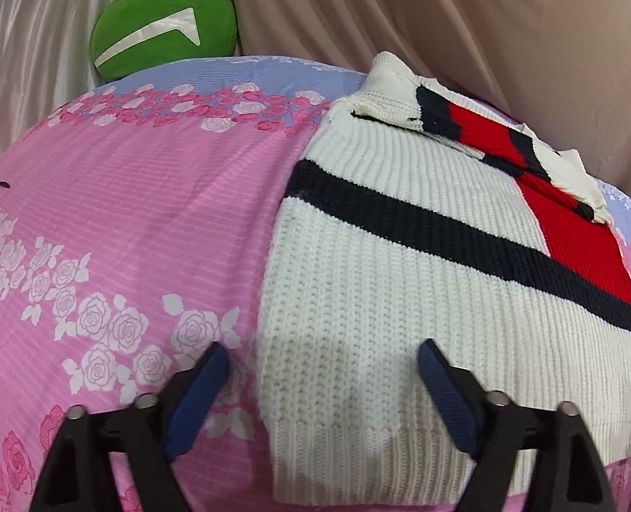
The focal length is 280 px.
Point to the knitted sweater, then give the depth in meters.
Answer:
[413, 298], 0.138 meters

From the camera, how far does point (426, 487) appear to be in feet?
0.266

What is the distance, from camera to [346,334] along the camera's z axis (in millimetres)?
122

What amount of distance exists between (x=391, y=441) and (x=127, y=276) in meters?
0.158

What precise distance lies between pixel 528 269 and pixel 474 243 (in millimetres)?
53

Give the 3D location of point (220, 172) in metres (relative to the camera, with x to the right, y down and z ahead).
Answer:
(-0.071, -0.064, 0.197)

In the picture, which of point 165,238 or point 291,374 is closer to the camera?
point 291,374

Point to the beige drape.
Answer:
(481,31)

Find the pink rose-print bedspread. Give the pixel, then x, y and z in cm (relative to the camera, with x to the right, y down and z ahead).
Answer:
(118, 226), at (-13.4, -2.2, 15.5)

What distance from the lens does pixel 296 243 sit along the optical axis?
5.76 inches

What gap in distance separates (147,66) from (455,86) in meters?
0.655

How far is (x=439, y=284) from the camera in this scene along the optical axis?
146mm

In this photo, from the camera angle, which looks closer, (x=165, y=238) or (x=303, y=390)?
(x=303, y=390)

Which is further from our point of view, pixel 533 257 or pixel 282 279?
pixel 533 257

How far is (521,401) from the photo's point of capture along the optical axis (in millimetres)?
102

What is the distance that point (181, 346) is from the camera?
0.116 metres

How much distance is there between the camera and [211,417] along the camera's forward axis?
0.098m

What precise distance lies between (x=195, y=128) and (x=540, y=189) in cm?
39.0

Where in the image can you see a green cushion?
(163, 22)

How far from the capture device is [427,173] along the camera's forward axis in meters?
0.218

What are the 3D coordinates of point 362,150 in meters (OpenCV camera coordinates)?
(0.038, -0.088, 0.220)
